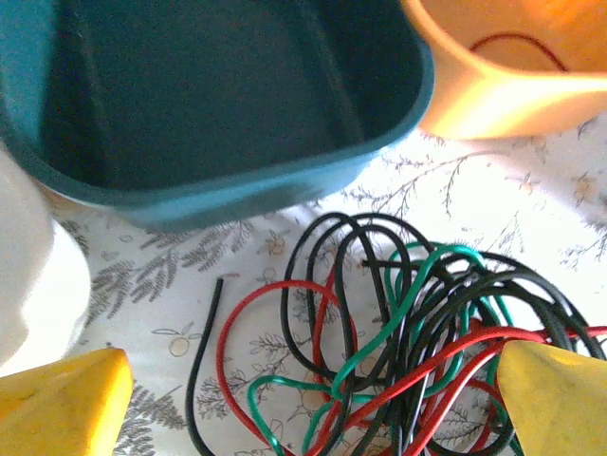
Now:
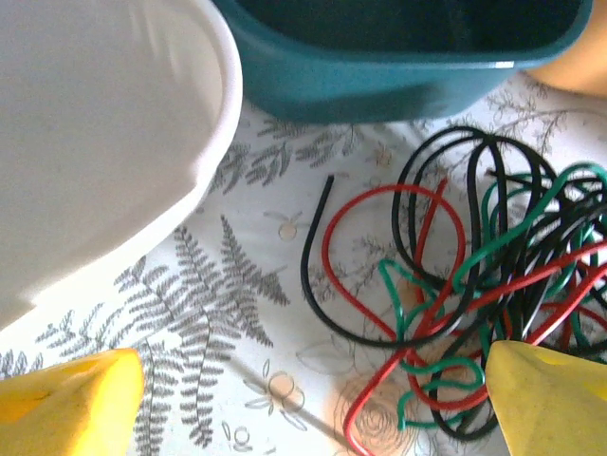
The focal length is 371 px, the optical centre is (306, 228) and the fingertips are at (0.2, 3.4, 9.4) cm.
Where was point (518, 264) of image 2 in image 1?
[398, 365]
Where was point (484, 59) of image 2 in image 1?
[330, 160]
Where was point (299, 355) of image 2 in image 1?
out of view
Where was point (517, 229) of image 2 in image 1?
[391, 325]
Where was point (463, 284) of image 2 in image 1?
[343, 395]
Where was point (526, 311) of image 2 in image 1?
[406, 421]
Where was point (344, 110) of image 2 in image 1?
[225, 212]
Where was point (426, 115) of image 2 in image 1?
[309, 199]
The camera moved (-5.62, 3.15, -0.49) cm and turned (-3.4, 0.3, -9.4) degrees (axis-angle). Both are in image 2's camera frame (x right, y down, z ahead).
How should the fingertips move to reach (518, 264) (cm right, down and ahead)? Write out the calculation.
In image 1: (398, 365)
Lens distortion: small
Without the rotation = (398, 365) rotated by (3.4, -0.3, 9.4) degrees = (373, 353)
Parallax in x = 373 - 518 = -145 px
Pixels from centre = 373 - 306 = 67 px
Depth = (focal length × move right - pixels from centre × move ahead) / parallax = (371 × (-5.62) - 67 × (-0.49)) / (-145) = (-2085.02 - (-32.83)) / (-145) = -2052.19 / (-145) = 14.2 cm
Right of the camera = (x - centre x) × depth / focal length = (518 - 306) × 14.2 / 371 = 8.1 cm
Down from the camera = (y - centre y) × depth / focal length = (264 - 228) × 14.2 / 371 = 1.4 cm
From the fingertips = (right, down, depth) - fingertips = (8.1, 1.4, 14.2) - (0.2, 3.4, 9.4) = (7.9, -2.0, 4.8) cm
Between the fingers? no
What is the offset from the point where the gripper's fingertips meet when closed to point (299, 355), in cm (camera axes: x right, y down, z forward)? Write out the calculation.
In image 1: out of view, so can't triangulate
Estimated depth ≈ 16.0 cm
Right of the camera = (x - centre x) × depth / focal length = (299 - 306) × 16.0 / 371 = -0.3 cm
Down from the camera = (y - centre y) × depth / focal length = (355 - 228) × 16.0 / 371 = 5.5 cm
From the fingertips = (right, down, depth) - fingertips = (-0.3, 5.5, 16.0) - (0.2, 3.4, 9.4) = (-0.5, 2.1, 6.6) cm
Between the fingers? no
